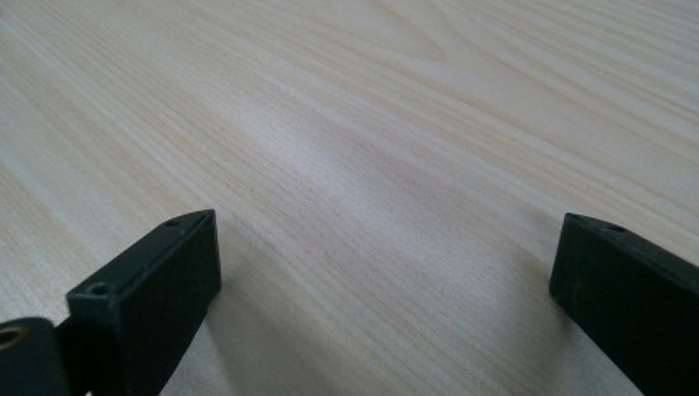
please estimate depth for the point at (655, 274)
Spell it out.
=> six centimetres
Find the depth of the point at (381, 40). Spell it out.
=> fourteen centimetres
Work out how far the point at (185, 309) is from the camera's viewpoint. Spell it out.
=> seven centimetres
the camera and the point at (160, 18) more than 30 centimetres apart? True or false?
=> false
